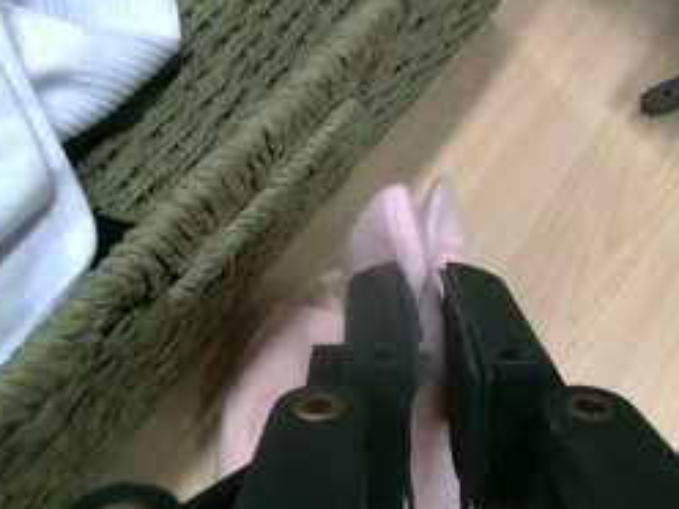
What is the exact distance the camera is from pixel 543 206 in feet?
0.89

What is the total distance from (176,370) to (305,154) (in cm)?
8.4

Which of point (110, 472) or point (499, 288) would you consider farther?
point (110, 472)

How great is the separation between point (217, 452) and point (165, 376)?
40mm

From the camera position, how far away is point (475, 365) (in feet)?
0.27

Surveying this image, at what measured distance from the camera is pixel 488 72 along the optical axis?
28.8 cm

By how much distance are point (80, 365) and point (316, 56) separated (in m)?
0.07

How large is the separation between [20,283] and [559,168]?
22.9 cm

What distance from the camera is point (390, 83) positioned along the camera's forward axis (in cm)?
19.0

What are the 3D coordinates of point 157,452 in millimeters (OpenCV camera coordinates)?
(-61, 67, 199)

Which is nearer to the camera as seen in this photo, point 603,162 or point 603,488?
point 603,488

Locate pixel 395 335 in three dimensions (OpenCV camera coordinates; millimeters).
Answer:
(8, 12, 85)

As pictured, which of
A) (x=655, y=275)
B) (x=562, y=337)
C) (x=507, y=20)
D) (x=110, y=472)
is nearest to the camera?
(x=110, y=472)

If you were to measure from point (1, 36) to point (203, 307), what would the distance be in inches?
4.64

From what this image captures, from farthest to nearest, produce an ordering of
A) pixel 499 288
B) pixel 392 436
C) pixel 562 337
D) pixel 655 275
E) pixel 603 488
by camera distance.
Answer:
1. pixel 655 275
2. pixel 562 337
3. pixel 499 288
4. pixel 392 436
5. pixel 603 488

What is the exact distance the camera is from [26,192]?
0.19 metres

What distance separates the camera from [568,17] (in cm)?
31.5

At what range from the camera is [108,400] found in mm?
136

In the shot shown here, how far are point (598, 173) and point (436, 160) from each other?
85 millimetres

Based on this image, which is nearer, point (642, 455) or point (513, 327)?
point (642, 455)

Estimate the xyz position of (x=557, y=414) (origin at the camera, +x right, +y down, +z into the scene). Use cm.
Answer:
(2.6, 1.9, 6.8)

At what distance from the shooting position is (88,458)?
0.16m

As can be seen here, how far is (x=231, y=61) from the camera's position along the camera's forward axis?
0.25m
